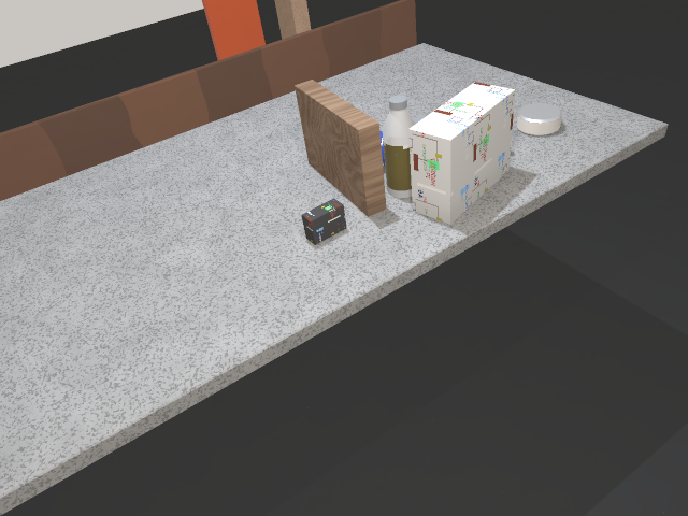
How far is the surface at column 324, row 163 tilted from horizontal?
90 degrees.
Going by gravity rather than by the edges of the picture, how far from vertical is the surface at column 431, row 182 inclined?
0 degrees.
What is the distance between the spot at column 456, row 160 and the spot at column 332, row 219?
220 mm.
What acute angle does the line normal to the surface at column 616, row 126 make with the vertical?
0 degrees.
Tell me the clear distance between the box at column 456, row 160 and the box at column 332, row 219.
120 mm.
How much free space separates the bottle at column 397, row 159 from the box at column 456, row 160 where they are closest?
26 mm.
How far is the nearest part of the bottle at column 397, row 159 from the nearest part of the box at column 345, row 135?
30 mm.
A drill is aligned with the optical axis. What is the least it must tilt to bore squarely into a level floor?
51 degrees.
